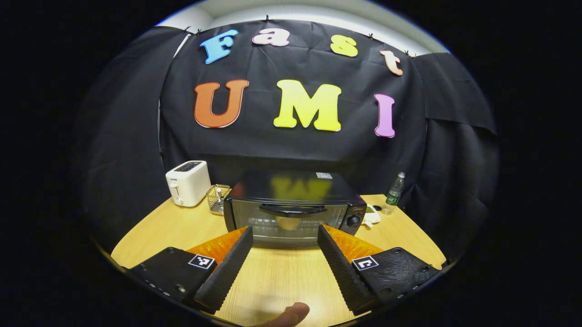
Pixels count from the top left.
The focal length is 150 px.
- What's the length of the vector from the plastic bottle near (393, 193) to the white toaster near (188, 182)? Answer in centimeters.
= 77.0
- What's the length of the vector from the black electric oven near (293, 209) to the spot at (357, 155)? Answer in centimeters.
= 56.1
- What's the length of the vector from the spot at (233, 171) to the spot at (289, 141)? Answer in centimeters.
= 31.6
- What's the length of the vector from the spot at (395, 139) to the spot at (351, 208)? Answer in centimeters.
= 67.5
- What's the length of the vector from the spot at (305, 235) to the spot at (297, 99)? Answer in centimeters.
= 62.4
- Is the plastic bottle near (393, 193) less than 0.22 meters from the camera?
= No.
